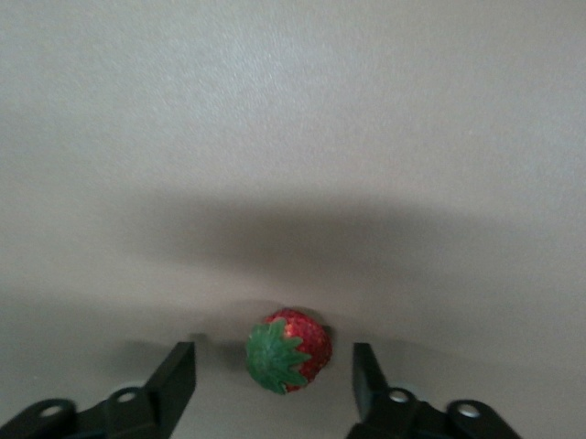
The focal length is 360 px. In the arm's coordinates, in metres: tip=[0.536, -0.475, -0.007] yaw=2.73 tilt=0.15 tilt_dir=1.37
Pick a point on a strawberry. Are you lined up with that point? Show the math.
Strawberry: pixel (287, 350)
Going straight down, the gripper lands at: (273, 357)
Offset right in the picture ≈ 0.007 m
Offset up in the picture ≈ 0.019 m
Picture right, in the arm's axes = (cos(yaw), sin(yaw)) = (cos(2.73), sin(2.73)) = (-0.916, 0.400)
Picture up, in the arm's axes = (-sin(yaw), cos(yaw)) = (-0.400, -0.916)
Move = offset right × picture right + offset up × picture up = 0.007 × (-0.916, 0.400) + 0.019 × (-0.400, -0.916) = (-0.014, -0.015) m
Target = tip + move = (0.536, -0.475) + (-0.014, -0.015) = (0.522, -0.490) m
Distance to move = √((-0.014)² + (-0.015)²) = 0.021 m
Lined up (within 0.02 m)? 0.021 ≥ 0.02, so no
